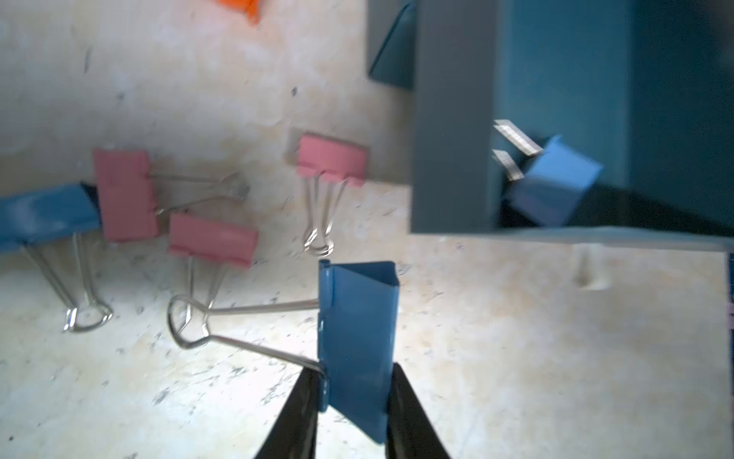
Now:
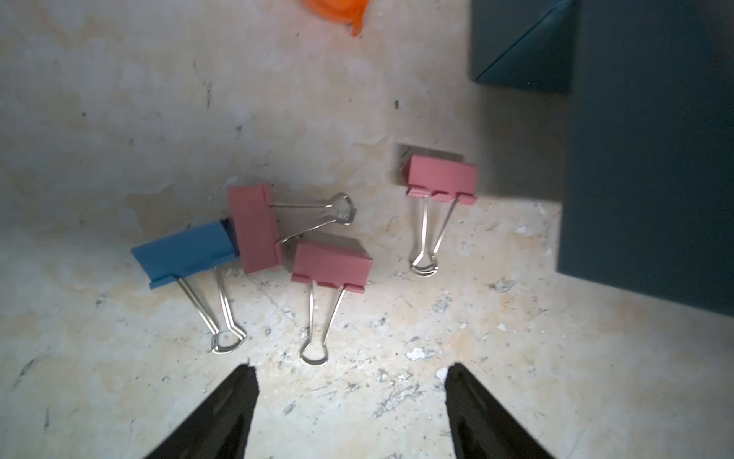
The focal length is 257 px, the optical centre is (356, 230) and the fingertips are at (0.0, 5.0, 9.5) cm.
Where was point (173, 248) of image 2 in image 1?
[17, 210]
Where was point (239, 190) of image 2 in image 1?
[106, 154]
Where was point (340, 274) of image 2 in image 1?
[221, 246]
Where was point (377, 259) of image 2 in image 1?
[269, 237]
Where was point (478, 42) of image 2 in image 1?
[370, 43]
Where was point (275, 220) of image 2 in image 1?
[153, 190]
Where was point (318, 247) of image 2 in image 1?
[196, 217]
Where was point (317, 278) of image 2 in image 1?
[195, 249]
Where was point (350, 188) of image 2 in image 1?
[243, 166]
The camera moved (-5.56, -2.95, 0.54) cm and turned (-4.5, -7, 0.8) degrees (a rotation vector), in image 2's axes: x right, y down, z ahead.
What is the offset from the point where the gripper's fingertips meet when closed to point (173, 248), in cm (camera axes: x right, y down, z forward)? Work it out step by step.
In image 1: (17, 210)
Lens distortion: small
With the camera's turn undone = (17, 210) rotated by (4.5, 7, -0.8) degrees = (89, 198)
Disparity in x = 89 - 173 = -84 px
Pixels from centre = 89 - 356 = -267 px
Depth = (focal length * move right - pixels from centre * move ahead) / disparity = (257 * (-5.56) - (-267) * 0.54) / (-84) = (-1428.92 - (-144.18)) / (-84) = -1284.74 / (-84) = 15.3 cm
Right of the camera = (x - centre x) * depth / focal length = (173 - 356) * 15.3 / 257 = -10.9 cm
Down from the camera = (y - centre y) * depth / focal length = (248 - 230) * 15.3 / 257 = 1.1 cm
Offset = (right, down, depth) - fingertips = (-10.9, 1.1, 15.3) - (0.0, 5.0, 9.5) = (-10.9, -3.9, 5.8) cm
Between the fingers? no
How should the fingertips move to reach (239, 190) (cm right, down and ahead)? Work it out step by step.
In image 1: (106, 154)
Lens distortion: small
With the camera's turn undone = (106, 154) rotated by (4.5, 7, -0.8) degrees = (155, 144)
Disparity in x = 155 - 239 = -84 px
Pixels from centre = 155 - 356 = -201 px
Depth = (focal length * move right - pixels from centre * move ahead) / disparity = (257 * (-5.56) - (-201) * 0.54) / (-84) = (-1428.92 - (-108.54)) / (-84) = -1320.38 / (-84) = 15.7 cm
Right of the camera ≈ -7.2 cm
Down from the camera ≈ -2.3 cm
Offset = (right, down, depth) - fingertips = (-7.2, -2.3, 15.7) - (0.0, 5.0, 9.5) = (-7.2, -7.3, 6.2) cm
Between the fingers? no
